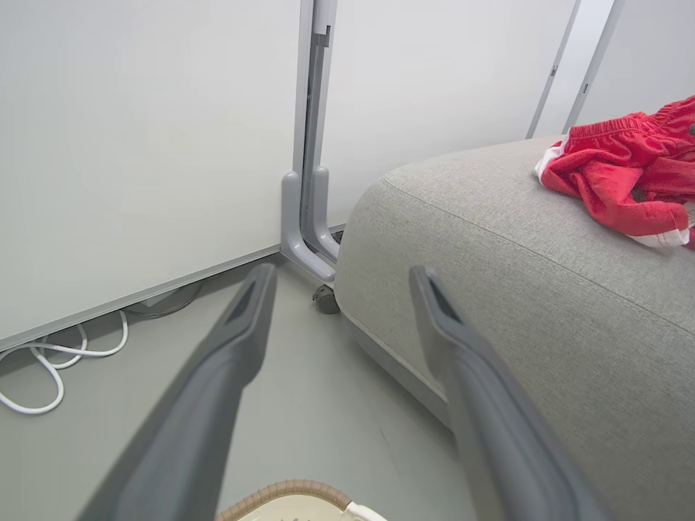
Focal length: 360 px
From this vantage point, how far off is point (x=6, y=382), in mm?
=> ~515 mm.
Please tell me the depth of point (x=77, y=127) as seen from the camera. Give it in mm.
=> ~432 mm.
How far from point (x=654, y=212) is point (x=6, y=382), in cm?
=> ~84.1 cm.
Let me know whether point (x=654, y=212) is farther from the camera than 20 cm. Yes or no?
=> Yes.
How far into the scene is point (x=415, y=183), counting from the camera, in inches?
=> ~17.7 in.
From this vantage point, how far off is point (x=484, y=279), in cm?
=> ~35.7 cm.
